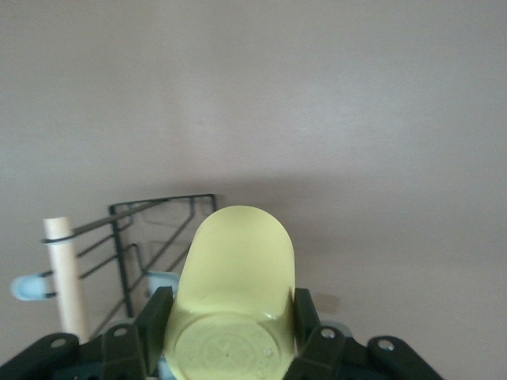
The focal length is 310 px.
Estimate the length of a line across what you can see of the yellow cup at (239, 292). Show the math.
True size ≈ 5.1 cm
Endpoints: (178, 292), (292, 293)
Size in the image = √((292 − 178)² + (293 − 292)²) = 114 px
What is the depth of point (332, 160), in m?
0.344
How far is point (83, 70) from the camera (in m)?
0.365
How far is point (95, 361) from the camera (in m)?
0.104
